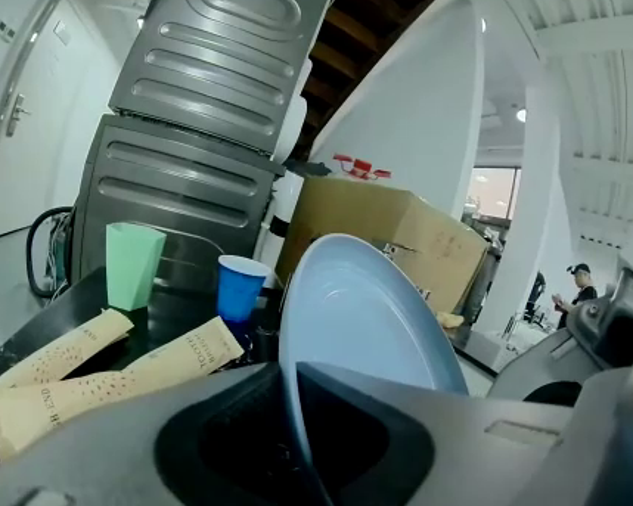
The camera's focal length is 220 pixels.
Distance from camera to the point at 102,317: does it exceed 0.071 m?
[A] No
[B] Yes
[B] Yes

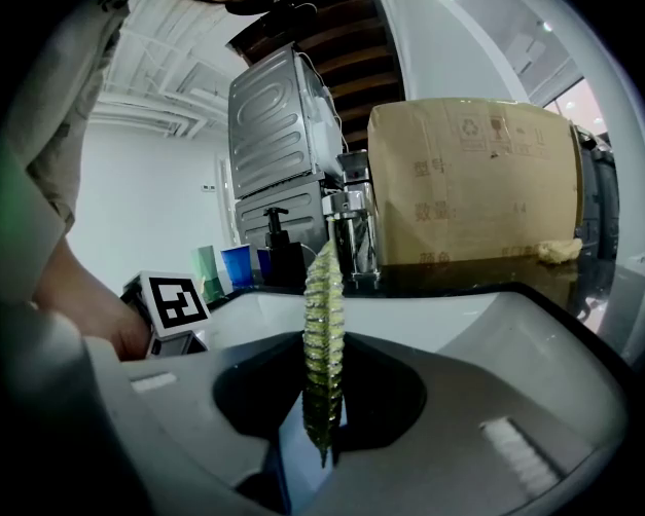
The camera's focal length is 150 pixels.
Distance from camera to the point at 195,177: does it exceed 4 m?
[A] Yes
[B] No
[B] No

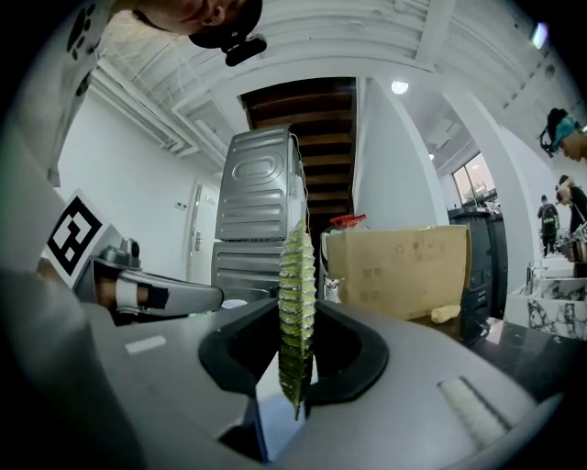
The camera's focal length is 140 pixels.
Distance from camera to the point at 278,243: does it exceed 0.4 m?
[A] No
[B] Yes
[B] Yes

